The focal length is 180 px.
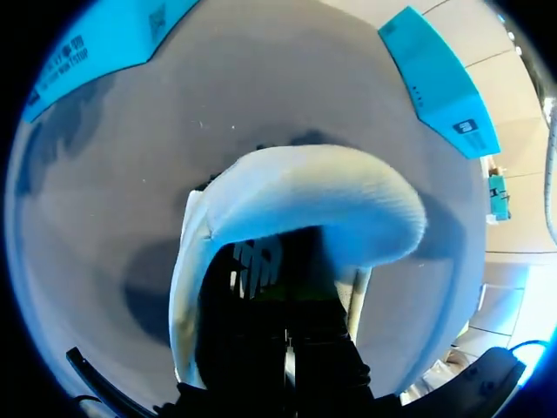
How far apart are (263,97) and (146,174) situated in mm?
123

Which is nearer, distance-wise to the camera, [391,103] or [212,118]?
[212,118]

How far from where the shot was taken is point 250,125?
140 mm

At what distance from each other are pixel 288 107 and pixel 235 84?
5.7cm

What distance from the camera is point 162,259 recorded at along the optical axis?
0.112m

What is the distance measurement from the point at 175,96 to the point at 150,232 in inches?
4.79

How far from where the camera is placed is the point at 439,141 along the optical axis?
26.6 centimetres

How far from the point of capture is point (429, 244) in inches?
8.79

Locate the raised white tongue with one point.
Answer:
(323, 205)

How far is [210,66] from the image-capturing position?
0.414 feet

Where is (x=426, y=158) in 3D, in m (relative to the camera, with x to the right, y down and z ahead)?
(0.225, -0.093, 0.233)

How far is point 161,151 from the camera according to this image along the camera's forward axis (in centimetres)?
11.4

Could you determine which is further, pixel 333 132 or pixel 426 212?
pixel 426 212

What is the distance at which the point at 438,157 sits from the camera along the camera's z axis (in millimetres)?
253

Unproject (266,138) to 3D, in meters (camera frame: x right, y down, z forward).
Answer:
(-0.021, -0.063, 0.144)

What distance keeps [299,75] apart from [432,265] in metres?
0.334

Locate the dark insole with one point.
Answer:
[257, 262]

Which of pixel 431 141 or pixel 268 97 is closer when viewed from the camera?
pixel 268 97

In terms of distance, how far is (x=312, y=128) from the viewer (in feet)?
0.523
